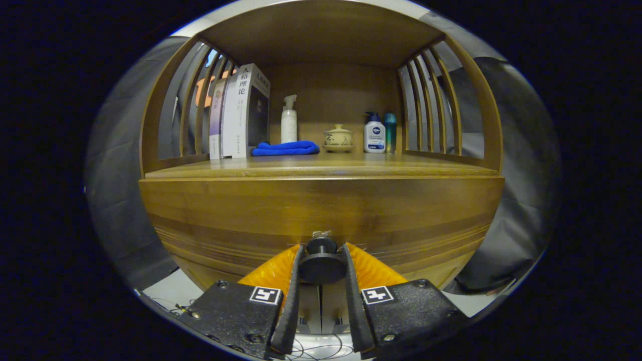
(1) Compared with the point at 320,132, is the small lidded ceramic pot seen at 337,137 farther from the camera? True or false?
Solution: false
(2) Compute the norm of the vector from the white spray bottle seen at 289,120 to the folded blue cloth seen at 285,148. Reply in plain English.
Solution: It comes to 13.5 centimeters.
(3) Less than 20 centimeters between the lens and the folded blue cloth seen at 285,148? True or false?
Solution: false
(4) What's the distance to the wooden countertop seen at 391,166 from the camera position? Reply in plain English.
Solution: Somewhere near 13.9 centimeters.
